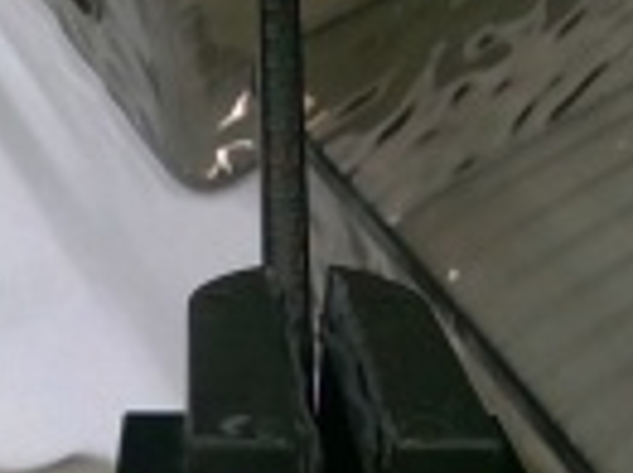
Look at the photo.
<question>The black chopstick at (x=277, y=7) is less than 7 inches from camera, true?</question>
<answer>Yep.</answer>
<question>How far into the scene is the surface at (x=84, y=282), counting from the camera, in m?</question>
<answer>0.242 metres.</answer>
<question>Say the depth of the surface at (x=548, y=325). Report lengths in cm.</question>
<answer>23.7 centimetres.</answer>
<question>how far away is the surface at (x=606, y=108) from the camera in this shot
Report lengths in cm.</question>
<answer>26.9 centimetres.</answer>
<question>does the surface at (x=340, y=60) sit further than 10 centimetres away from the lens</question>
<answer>Yep.</answer>
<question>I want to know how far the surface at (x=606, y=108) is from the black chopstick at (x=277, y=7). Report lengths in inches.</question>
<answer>6.9 inches.</answer>
